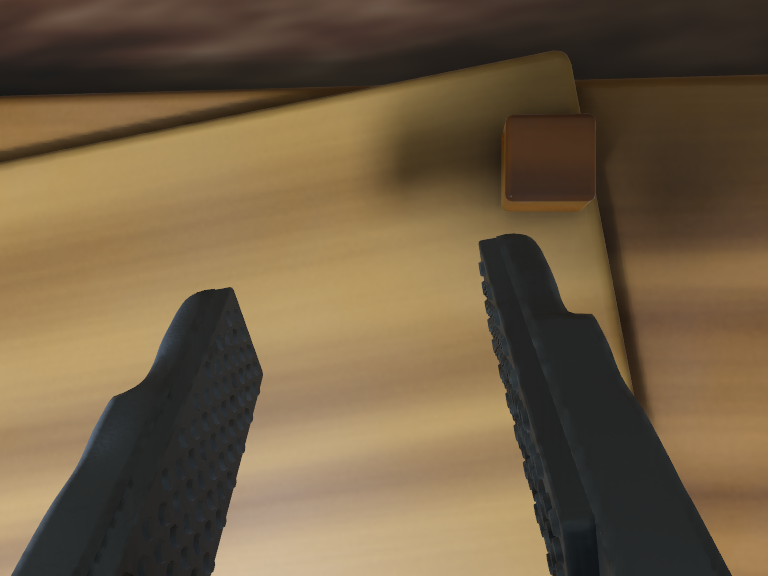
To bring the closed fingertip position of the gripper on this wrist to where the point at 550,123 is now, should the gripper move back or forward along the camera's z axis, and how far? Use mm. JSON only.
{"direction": "forward", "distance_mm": 38}

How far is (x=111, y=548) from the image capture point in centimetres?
7.9

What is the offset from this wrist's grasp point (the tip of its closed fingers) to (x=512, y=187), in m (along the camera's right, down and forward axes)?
(0.038, -0.027, 0.038)

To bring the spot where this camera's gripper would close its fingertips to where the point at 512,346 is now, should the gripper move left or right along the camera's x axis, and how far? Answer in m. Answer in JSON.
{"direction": "right", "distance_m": 0.022}

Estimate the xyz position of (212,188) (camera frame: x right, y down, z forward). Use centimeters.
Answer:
(-5.4, -3.1, 21.4)

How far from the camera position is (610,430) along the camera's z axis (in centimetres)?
7.8

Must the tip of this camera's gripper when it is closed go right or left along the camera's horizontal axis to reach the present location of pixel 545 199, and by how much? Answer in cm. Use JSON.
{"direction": "right", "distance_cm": 4.7}

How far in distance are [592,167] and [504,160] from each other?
0.92 inches

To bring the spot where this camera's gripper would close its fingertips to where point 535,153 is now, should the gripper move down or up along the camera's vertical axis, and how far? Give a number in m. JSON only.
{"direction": "up", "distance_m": 0.036}

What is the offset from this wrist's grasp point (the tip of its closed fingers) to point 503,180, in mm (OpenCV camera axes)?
(37, -30, 46)

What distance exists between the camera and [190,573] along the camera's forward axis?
94 mm

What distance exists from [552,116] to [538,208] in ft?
0.086

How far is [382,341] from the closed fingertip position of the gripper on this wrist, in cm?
6.2

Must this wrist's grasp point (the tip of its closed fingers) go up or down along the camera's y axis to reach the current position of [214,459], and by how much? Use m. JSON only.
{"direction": "down", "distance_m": 0.028}

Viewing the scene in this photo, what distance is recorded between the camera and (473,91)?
0.207m

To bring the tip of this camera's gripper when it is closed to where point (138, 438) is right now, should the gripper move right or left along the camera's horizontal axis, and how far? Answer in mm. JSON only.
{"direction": "left", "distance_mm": 30}

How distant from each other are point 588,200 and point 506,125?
1.18 inches

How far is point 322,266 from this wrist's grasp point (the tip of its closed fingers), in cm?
6.5

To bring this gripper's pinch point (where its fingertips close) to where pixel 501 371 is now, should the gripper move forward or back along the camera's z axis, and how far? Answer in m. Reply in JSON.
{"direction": "back", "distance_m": 0.027}

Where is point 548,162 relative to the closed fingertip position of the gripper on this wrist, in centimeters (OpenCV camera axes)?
(4.8, -3.3, 3.8)
